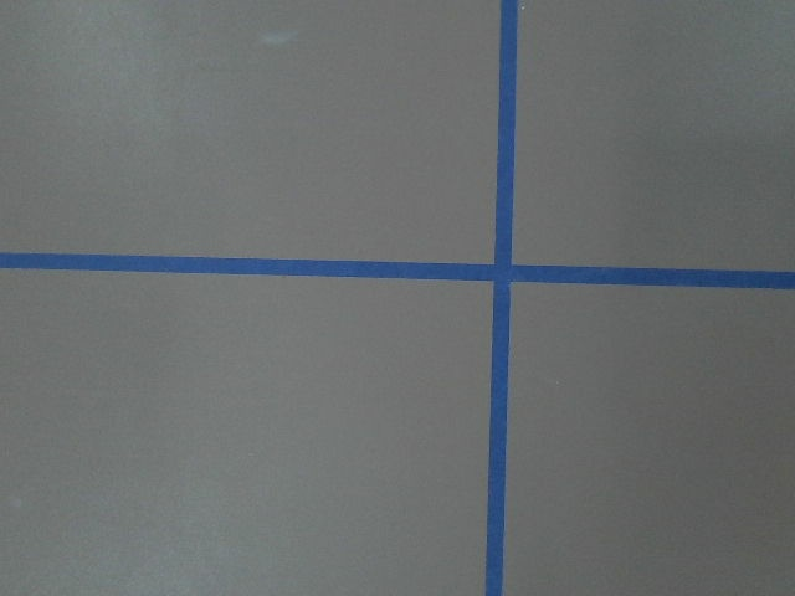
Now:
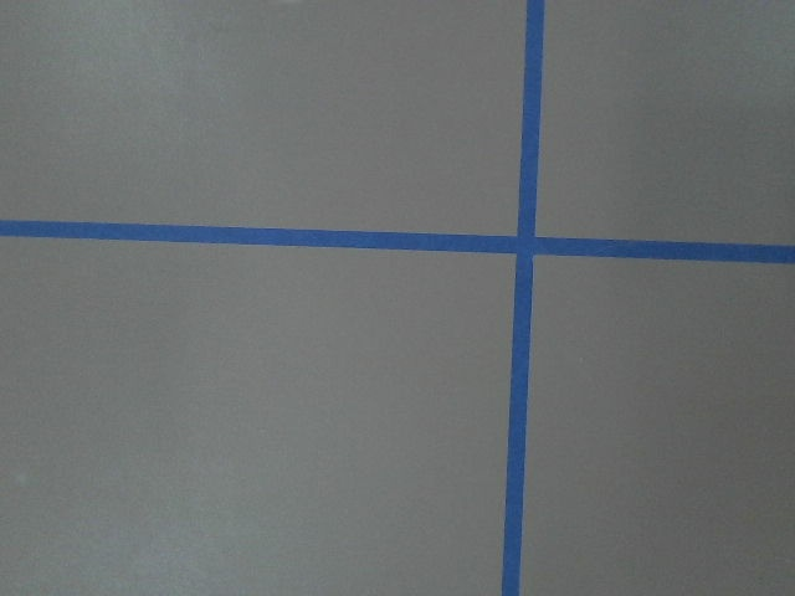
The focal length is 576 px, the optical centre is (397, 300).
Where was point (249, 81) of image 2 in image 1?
[235, 117]
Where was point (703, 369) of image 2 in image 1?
[676, 391]
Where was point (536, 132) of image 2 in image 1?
[511, 164]
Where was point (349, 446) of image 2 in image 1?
[335, 469]
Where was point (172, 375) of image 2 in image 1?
[163, 401]
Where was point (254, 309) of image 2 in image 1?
[241, 337]
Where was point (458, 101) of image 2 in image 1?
[436, 135]
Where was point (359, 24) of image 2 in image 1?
[340, 62]
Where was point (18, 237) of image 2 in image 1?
[13, 269]
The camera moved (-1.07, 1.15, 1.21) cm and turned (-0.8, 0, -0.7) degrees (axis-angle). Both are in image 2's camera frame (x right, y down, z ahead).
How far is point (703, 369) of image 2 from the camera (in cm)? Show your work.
Match in image 1: (676, 391)
Lens distortion: small
With the camera's turn undone = (676, 391) rotated by (0.8, 0, 0.7) degrees = (674, 386)
Parallax in x = 674 - 703 = -29 px
Pixels from centre = 674 - 397 = 277 px
Depth = (focal length × move right - pixels from centre × move ahead) / parallax = (576 × (-1.07) - 277 × 1.21) / (-29) = (-616.32 - 335.17) / (-29) = -951.49 / (-29) = 32.8 cm
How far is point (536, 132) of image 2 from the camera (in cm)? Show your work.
Match in image 1: (511, 164)
Lens distortion: small
With the camera's turn undone = (511, 164) rotated by (0.8, 0, 0.7) degrees = (513, 157)
Parallax in y = 157 - 132 = 25 px
Pixels from centre = 157 - 300 = -143 px
Depth = (focal length × move down - pixels from centre × move ahead) / parallax = (576 × 1.15 - (-143) × 1.21) / 25 = (662.4 - (-173.03)) / 25 = 835.43 / 25 = 33.4 cm
